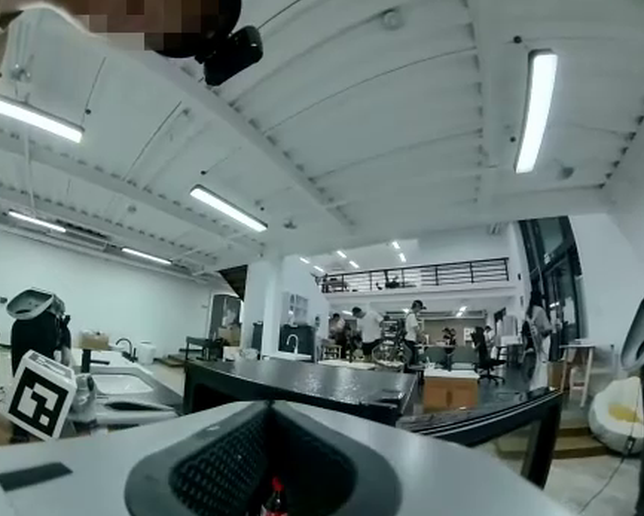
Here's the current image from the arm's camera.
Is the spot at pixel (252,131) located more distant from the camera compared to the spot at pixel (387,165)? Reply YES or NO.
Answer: NO
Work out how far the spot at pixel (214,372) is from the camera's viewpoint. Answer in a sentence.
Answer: The distance between the lens and the spot at pixel (214,372) is 0.34 m.
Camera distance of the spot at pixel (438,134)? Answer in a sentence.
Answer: In this image, the depth of the spot at pixel (438,134) is roughly 2.14 m.
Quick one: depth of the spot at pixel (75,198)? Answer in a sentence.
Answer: From the viewpoint of this photo, the spot at pixel (75,198) is 2.59 m away.
